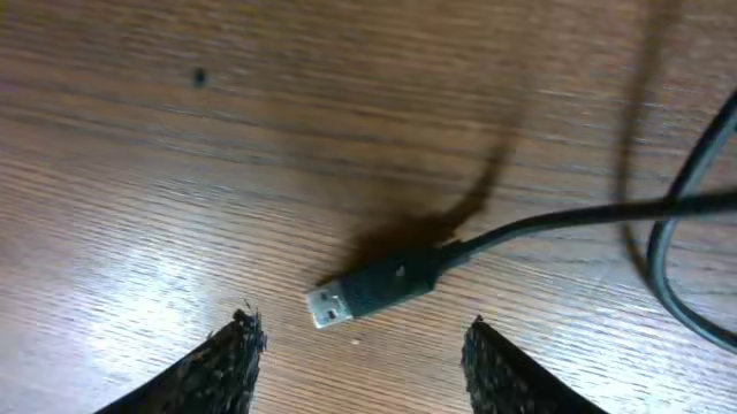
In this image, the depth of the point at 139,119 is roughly 4 in.
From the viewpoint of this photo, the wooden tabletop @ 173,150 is 5 in away.
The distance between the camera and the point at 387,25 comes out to 4 in.
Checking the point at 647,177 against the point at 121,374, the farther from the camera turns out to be the point at 121,374.
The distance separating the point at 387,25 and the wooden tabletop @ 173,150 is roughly 3 in.
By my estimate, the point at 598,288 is 4 in from the camera.
